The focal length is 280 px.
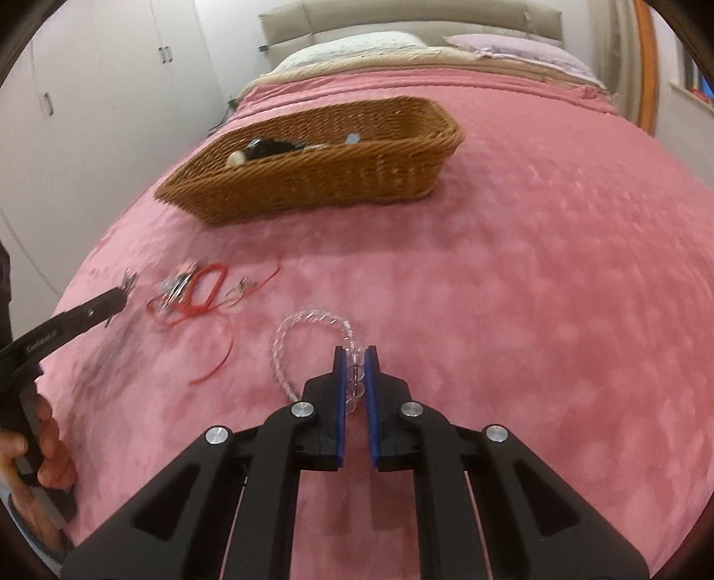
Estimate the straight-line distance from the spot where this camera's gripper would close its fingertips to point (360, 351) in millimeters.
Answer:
9

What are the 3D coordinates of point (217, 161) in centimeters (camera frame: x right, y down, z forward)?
(-18.0, -16.9, 29.9)

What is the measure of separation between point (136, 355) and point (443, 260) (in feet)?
0.78

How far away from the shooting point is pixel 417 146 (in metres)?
0.16

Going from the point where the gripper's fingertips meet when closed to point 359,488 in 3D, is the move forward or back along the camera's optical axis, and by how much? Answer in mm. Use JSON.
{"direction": "back", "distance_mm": 36}

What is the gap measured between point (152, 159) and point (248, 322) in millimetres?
1487

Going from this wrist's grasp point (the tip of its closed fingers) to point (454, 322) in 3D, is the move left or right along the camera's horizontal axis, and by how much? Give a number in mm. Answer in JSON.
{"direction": "right", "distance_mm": 51}

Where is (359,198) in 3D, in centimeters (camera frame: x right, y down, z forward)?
(0.3, -7.6, 22.1)

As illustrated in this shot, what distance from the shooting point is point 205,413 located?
125 millimetres

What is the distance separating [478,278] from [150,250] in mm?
336

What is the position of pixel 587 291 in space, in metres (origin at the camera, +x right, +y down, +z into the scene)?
(0.150, 0.001, 0.130)

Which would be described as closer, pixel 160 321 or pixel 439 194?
pixel 160 321

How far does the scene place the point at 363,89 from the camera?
0.73 m

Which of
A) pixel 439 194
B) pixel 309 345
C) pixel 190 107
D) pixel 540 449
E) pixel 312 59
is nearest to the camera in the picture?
pixel 540 449

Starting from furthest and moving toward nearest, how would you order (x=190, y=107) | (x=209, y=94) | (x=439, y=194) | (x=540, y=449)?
(x=209, y=94), (x=190, y=107), (x=439, y=194), (x=540, y=449)

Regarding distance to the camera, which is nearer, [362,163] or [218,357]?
[218,357]

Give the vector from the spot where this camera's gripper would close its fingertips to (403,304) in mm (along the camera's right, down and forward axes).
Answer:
(25, -28, 23)

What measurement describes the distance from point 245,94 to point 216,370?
4.011 ft

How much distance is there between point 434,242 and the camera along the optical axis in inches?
7.13

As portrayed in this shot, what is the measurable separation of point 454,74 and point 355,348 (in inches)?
43.04

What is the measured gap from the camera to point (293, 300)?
6.63 inches

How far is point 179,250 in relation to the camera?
240 millimetres

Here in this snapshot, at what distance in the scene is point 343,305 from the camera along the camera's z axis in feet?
0.52

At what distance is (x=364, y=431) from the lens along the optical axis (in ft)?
0.36

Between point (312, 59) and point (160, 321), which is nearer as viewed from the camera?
point (160, 321)

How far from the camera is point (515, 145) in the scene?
0.930 feet
